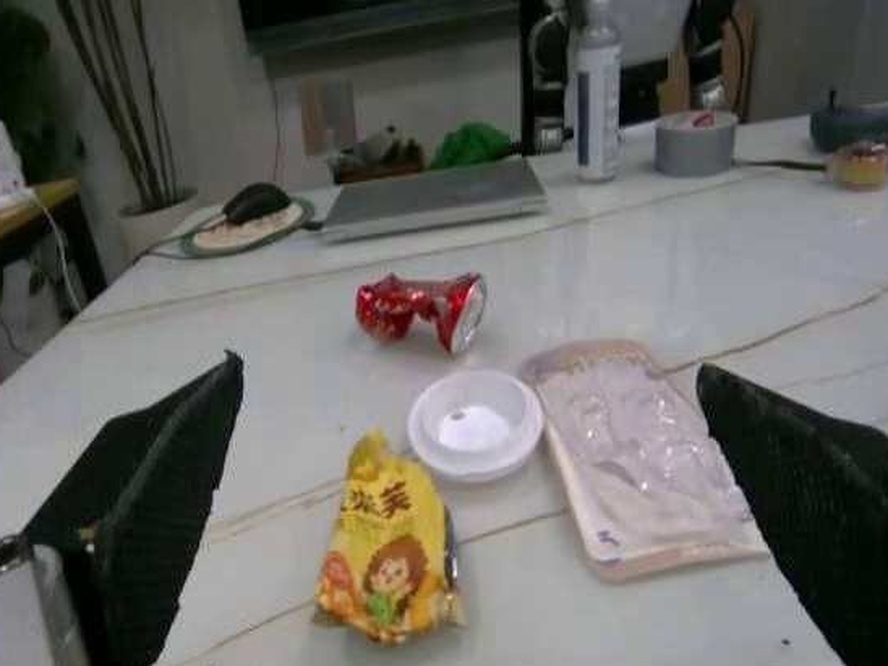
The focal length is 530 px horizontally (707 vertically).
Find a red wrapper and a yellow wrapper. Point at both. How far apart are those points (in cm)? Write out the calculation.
Red wrapper: at (426, 308), depth ≈ 46.1 cm
Yellow wrapper: at (386, 558), depth ≈ 28.5 cm
Offset in the image plane ≈ 11.9 cm
Depth offset = 46.1 − 28.5 = 17.6 cm
Straight-line distance = √(offset in the image plane² + depth offset²) = √(11.9² + 17.6²) = 21.2 cm
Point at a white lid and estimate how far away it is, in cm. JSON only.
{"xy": [472, 423], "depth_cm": 39.0}
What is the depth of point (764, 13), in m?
1.982
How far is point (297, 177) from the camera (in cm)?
257.3
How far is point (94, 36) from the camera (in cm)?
207.1
